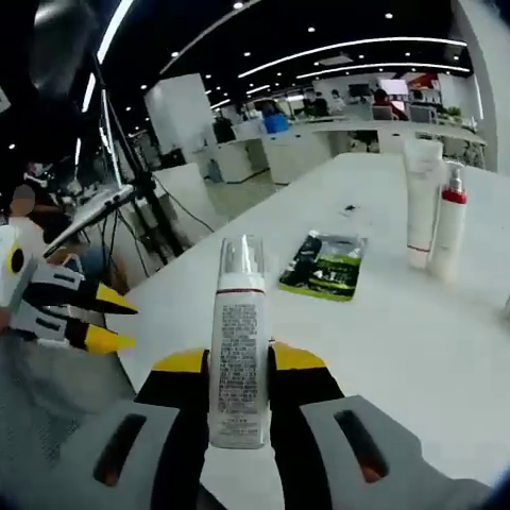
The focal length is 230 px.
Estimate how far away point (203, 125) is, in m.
4.119
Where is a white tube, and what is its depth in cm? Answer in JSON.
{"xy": [420, 207], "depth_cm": 21.8}
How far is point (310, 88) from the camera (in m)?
4.310
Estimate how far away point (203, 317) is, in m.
0.322
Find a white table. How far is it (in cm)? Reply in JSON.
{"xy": [396, 361], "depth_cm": 17.1}
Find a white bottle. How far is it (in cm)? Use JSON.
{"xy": [239, 340], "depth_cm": 10.2}
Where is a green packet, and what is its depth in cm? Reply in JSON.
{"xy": [324, 266], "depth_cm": 33.3}
